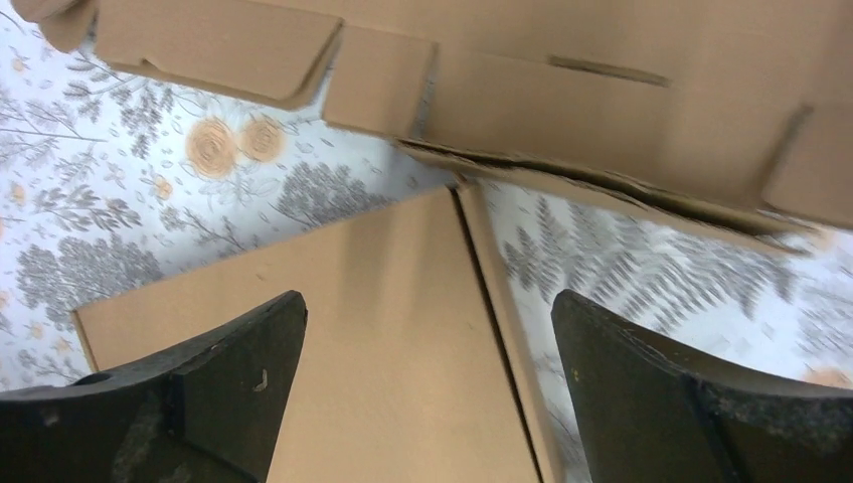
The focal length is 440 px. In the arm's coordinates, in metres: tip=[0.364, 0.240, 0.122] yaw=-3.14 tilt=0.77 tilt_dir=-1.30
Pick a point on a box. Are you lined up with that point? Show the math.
Box: at (415, 410)
Spot straight below the gripper: (459, 269)
Gap right in the image ~ -0.022 m
Gap up in the image ~ -0.073 m
Image right, in the arm's axes = (cos(yaw), sin(yaw)) = (cos(-3.14), sin(-3.14)) = (-1.000, -0.002)
Image up, in the arm's axes = (-sin(yaw), cos(yaw)) = (0.002, -1.000)
Move = gap right * image right + gap up * image up = -0.022 * (-1.000, -0.002) + (-0.073) * (0.002, -1.000) = (0.022, 0.073) m
Goal = tip + move = (0.364, 0.240) + (0.022, 0.073) = (0.386, 0.313) m
Length of the move = sqrt(0.022**2 + 0.073**2) = 0.076 m
Lined up (within 0.02 m)? 0.076 >= 0.02, so no
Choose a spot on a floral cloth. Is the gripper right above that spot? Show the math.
Floral cloth: at (164, 176)
Spot straight below the gripper: (459, 269)
Gap right in the image ~ -0.227 m
Gap up in the image ~ 0.046 m
Image right, in the arm's axes = (cos(yaw), sin(yaw)) = (cos(-3.14), sin(-3.14)) = (-1.000, -0.002)
Image up, in the arm's axes = (-sin(yaw), cos(yaw)) = (0.002, -1.000)
Move = gap right * image right + gap up * image up = -0.227 * (-1.000, -0.002) + 0.046 * (0.002, -1.000) = (0.227, -0.046) m
Goal = tip + move = (0.364, 0.240) + (0.227, -0.046) = (0.591, 0.194) m
Length of the move = sqrt(0.227**2 + (-0.046)**2) = 0.232 m
Lined up (within 0.02 m)? 0.232 >= 0.02, so no
